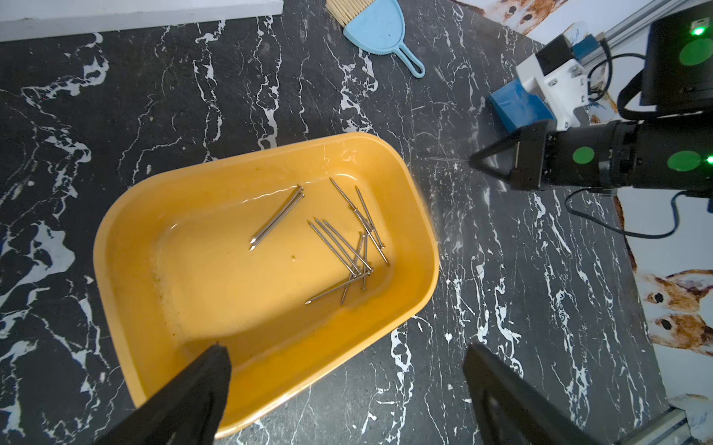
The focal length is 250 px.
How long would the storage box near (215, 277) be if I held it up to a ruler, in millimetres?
It's 244 mm long.

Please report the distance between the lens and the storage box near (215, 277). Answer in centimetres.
Close to 22.0 cm.

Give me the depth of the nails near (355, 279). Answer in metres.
0.262 m, roughly.

